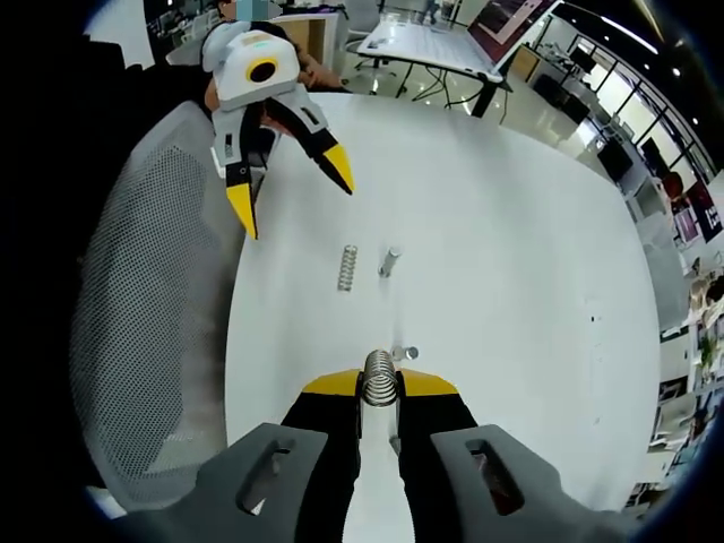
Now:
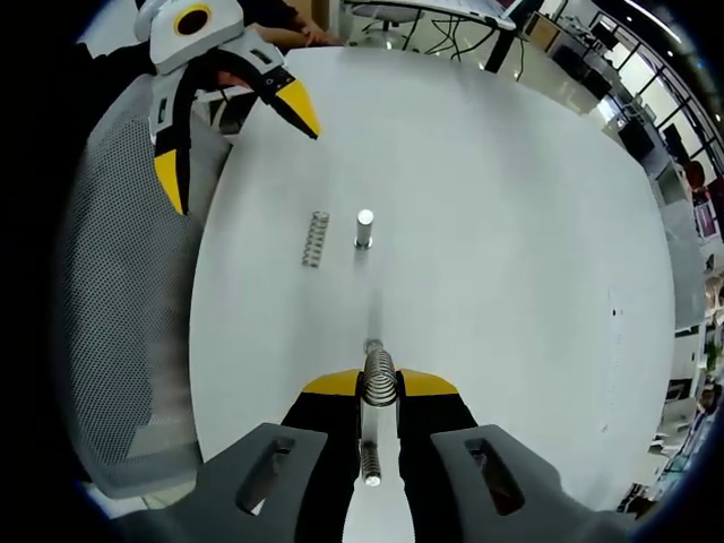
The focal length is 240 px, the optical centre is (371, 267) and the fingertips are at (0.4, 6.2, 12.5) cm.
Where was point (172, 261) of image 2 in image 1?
[209, 285]
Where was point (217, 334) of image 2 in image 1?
[259, 350]
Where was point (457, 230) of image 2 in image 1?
[457, 259]
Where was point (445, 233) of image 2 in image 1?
[447, 262]
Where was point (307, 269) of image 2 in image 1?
[342, 292]
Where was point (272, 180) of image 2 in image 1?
[305, 215]
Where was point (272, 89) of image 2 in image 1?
[319, 148]
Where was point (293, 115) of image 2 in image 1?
[334, 172]
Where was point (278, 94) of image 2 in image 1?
[325, 154]
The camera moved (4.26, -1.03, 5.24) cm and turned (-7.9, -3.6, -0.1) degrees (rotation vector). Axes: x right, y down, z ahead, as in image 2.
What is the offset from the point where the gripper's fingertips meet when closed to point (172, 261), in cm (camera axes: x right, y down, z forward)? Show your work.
In image 1: (209, 285)
Lens distortion: too large to triangulate
Depth by eye ≈ 20.0 cm
Right of the camera ≈ -22.3 cm
Down from the camera ≈ -0.7 cm
Offset = (right, down, depth) − fingertips = (-22.3, -0.7, 20.0) − (0.4, 6.2, 12.5) = (-22.7, -6.9, 7.5) cm
If I closed now, would that point be between the fingertips? no
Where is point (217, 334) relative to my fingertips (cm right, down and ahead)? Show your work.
In image 1: (259, 350)
Lens distortion: too large to triangulate
Depth by eye ≈ 19.5 cm
Right of the camera ≈ -15.2 cm
Down from the camera ≈ 6.6 cm
Offset = (right, down, depth) − fingertips = (-15.2, 6.6, 19.5) − (0.4, 6.2, 12.5) = (-15.6, 0.4, 7.0) cm
If I closed now, would that point be between the fingertips? no
